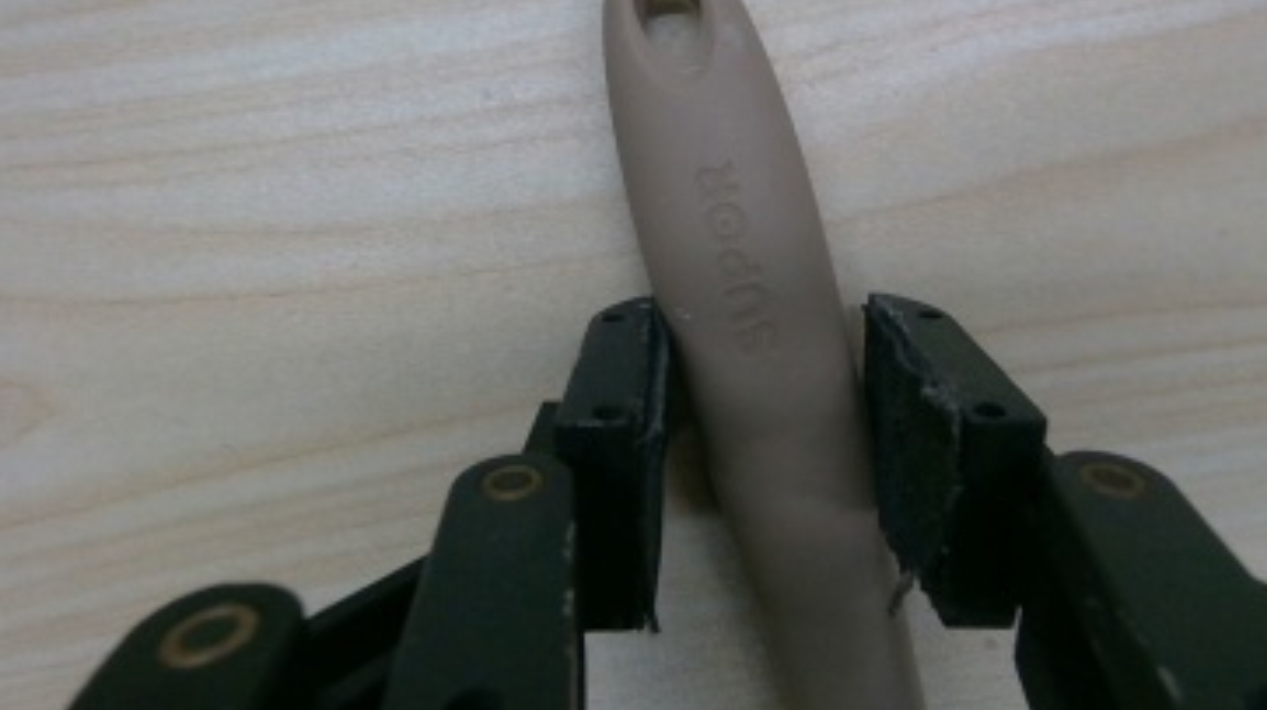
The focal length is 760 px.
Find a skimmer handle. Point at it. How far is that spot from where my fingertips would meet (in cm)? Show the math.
Where the fingertips would meet: pixel (768, 355), depth ≈ 11.4 cm
Skimmer handle: pixel (750, 288), depth ≈ 8.6 cm
Ahead = object depth - fingertip depth = 8.6 - 11.4 = -2.8 cm
Right of the fingertips ≈ -0.4 cm
Down from the fingertips ≈ -0.9 cm
Distance = √(ahead² + right² + down²) = √((-2.8)² + (-0.4)² + (-0.9)²) = 3.0 cm
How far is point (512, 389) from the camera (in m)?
0.113
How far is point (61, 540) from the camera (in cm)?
11.3
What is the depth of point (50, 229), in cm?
11.1
